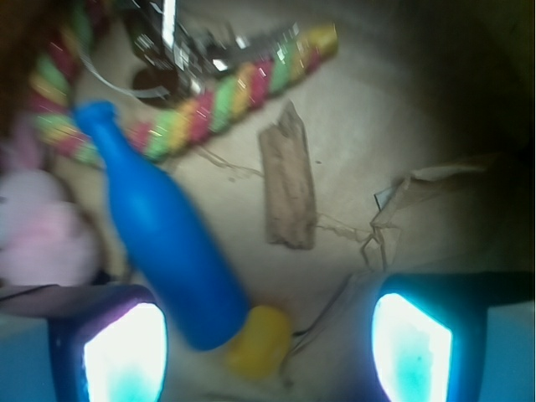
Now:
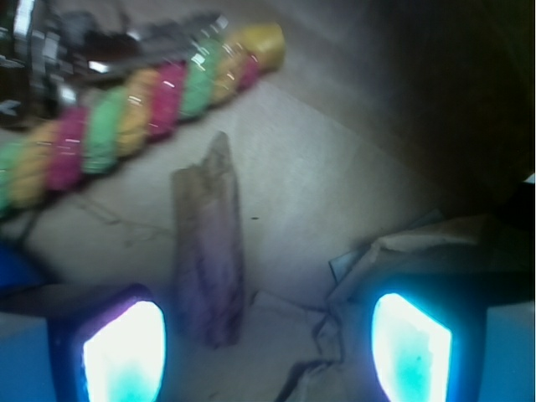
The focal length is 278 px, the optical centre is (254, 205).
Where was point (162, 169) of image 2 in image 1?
[256, 130]
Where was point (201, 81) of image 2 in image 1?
[282, 69]
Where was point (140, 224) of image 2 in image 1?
[241, 166]
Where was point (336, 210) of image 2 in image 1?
[380, 156]
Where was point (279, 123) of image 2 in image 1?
[335, 94]
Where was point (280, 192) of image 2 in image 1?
[336, 143]
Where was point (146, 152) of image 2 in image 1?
[245, 118]
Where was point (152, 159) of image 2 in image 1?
[249, 123]
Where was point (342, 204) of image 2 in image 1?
[384, 152]
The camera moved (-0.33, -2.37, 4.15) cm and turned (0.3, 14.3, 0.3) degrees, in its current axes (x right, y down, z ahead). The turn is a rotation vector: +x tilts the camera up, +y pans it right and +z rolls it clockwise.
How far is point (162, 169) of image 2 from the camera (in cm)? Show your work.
Match in image 1: (256, 130)
Lens distortion: small
Without the rotation = (256, 130) rotated by (-0.3, -14.3, -0.3) degrees = (185, 130)
Disparity in y = 130 - 169 = -39 px
Pixels from centre = 130 - 205 = -75 px
Depth = (focal length · move down - pixels from centre · move ahead) / disparity = (278 · (-2.37) - (-75) · 4.15) / (-39) = (-658.86 - (-311.25)) / (-39) = -347.61 / (-39) = 8.9 cm
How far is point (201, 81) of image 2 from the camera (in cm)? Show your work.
Match in image 1: (282, 69)
Lens distortion: small
Without the rotation = (282, 69) rotated by (-0.3, -14.3, -0.3) degrees = (212, 70)
Disparity in x = 212 - 201 = 11 px
Pixels from centre = 212 - 254 = -42 px
Depth = (focal length · move right - pixels from centre · move ahead) / disparity = (278 · (-0.33) - (-42) · 4.15) / 11 = (-91.74 - (-174.3)) / 11 = 82.56 / 11 = 7.5 cm
